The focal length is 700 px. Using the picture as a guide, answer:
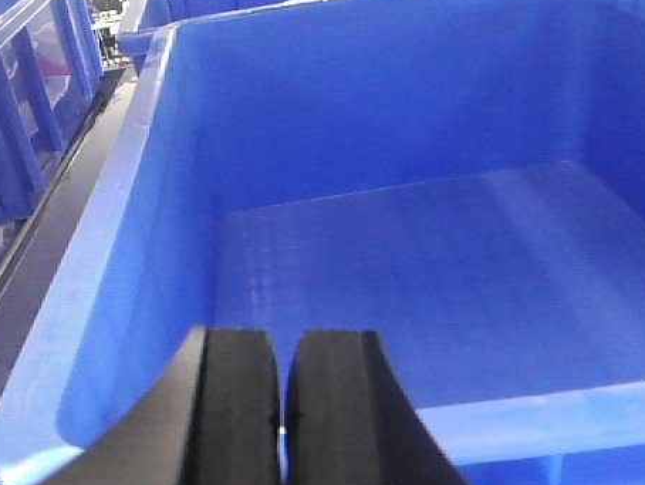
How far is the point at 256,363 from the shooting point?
10.6 cm

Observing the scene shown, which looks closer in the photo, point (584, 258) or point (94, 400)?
point (94, 400)

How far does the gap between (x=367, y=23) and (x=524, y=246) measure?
0.642 ft

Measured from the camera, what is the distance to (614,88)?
0.504 meters

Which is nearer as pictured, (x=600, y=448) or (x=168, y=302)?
(x=600, y=448)

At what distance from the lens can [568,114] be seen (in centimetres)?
56.0

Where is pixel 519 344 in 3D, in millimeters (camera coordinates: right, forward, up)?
(111, 413, -58)

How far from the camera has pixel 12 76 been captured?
61.2 centimetres

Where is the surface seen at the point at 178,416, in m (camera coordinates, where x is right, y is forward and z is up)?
(-0.019, 0.091, -0.023)

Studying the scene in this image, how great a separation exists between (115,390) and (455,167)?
0.415 metres

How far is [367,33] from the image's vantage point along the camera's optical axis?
20.55 inches

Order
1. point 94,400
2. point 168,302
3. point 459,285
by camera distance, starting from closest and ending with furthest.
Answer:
point 94,400 → point 168,302 → point 459,285

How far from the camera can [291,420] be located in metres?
0.096

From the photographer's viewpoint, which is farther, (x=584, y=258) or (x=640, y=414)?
(x=584, y=258)

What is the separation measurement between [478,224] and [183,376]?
44.5 cm

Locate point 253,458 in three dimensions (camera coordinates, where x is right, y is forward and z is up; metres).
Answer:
(-0.009, 0.087, -0.027)

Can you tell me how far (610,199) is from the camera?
0.526 metres

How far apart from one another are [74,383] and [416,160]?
0.428 m

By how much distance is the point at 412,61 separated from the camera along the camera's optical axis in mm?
536

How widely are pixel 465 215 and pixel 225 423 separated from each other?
46.2 cm

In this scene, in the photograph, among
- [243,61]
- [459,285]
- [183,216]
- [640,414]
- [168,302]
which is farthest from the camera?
[243,61]

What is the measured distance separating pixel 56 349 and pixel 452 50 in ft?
1.381

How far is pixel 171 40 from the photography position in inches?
18.19
